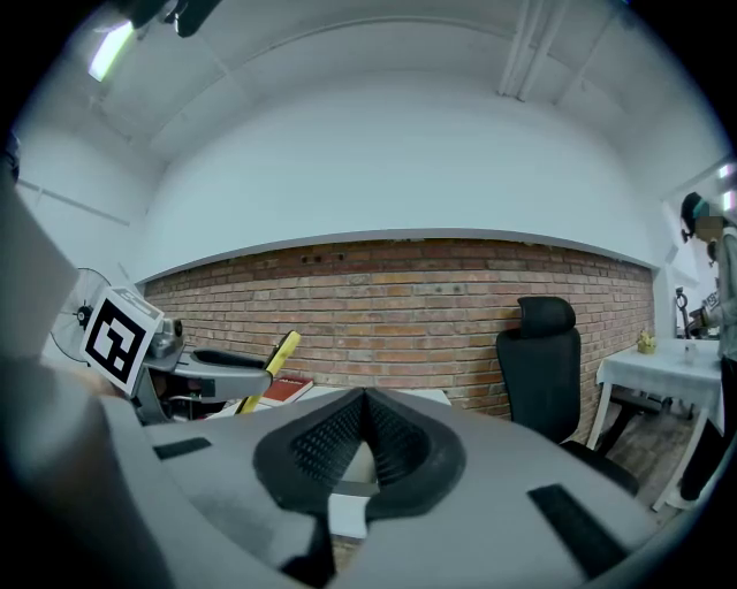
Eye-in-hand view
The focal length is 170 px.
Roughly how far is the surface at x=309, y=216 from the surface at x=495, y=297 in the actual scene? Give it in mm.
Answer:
They're about 996 mm apart.
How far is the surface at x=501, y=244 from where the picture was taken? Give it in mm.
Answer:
It's roughly 783 mm from the lens.
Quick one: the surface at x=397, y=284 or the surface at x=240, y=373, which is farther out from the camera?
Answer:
That's the surface at x=397, y=284.
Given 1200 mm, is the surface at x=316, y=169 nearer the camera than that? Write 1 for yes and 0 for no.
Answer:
1
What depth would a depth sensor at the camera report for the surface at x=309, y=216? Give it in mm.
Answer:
Estimated at 734 mm.
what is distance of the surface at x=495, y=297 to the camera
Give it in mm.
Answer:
Roughly 781 mm from the viewpoint.
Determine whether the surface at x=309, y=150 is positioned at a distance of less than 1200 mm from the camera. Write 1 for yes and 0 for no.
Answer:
1
